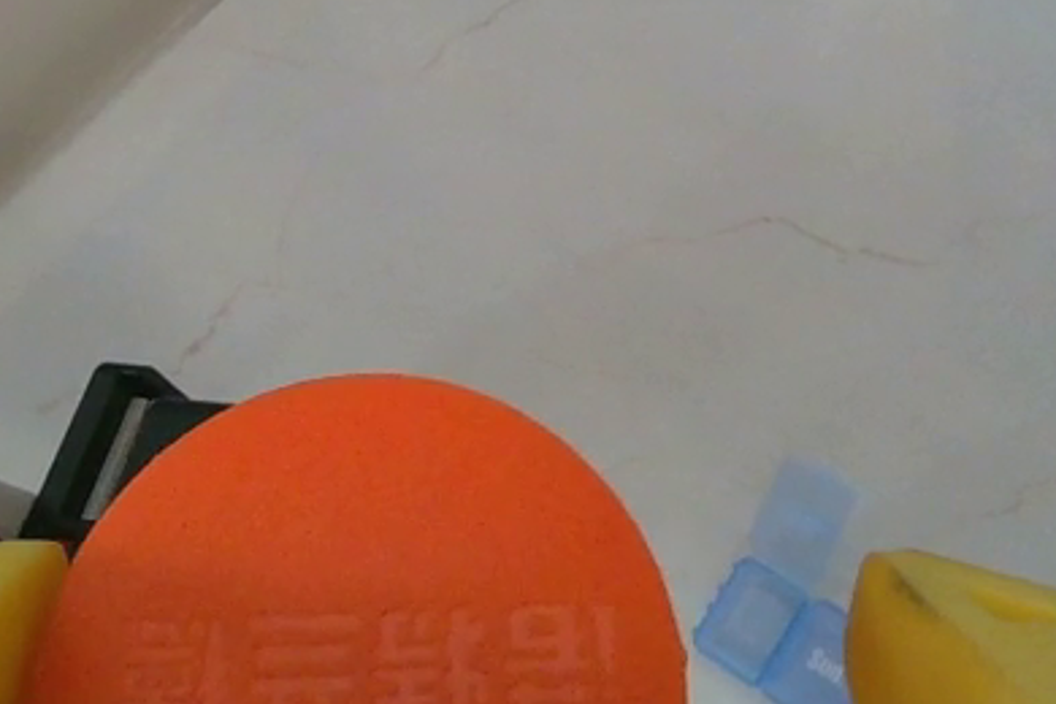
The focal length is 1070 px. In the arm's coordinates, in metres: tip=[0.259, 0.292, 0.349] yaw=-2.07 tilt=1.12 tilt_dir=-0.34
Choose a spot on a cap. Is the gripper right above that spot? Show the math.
Cap: pixel (350, 640)
Spot straight below the gripper: (462, 597)
Offset right in the picture ≈ -0.006 m
Offset up in the picture ≈ -0.006 m
Picture right, in the arm's axes = (cos(yaw), sin(yaw)) = (cos(-2.07), sin(-2.07)) = (-0.479, -0.878)
Picture up, in the arm's axes = (-sin(yaw), cos(yaw)) = (0.878, -0.479)
Move = offset right × picture right + offset up × picture up = -0.006 × (-0.479, -0.878) + (-0.006) × (0.878, -0.479) = (-0.002, 0.008) m
New position = tip + move = (0.259, 0.292) + (-0.002, 0.008) = (0.257, 0.300) m
Length of the move = √((-0.002)² + 0.008²) = 0.008 m
Lined up (within 0.02 m)? 0.008 < 0.02, so yes
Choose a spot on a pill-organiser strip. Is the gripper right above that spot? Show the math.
Pill-organiser strip: pixel (773, 610)
Spot straight below the gripper: (462, 597)
Offset right in the picture ≈ 0.017 m
Offset up in the picture ≈ 0.082 m
Picture right, in the arm's axes = (cos(yaw), sin(yaw)) = (cos(-2.07), sin(-2.07)) = (-0.479, -0.878)
Picture up, in the arm's axes = (-sin(yaw), cos(yaw)) = (0.878, -0.479)
Move = offset right × picture right + offset up × picture up = 0.017 × (-0.479, -0.878) + 0.082 × (0.878, -0.479) = (0.064, -0.054) m
New position = tip + move = (0.259, 0.292) + (0.064, -0.054) = (0.323, 0.238) m
Length of the move = √(0.064² + (-0.054)²) = 0.084 m
Lined up (within 0.02 m)? 0.084 ≥ 0.02, so no
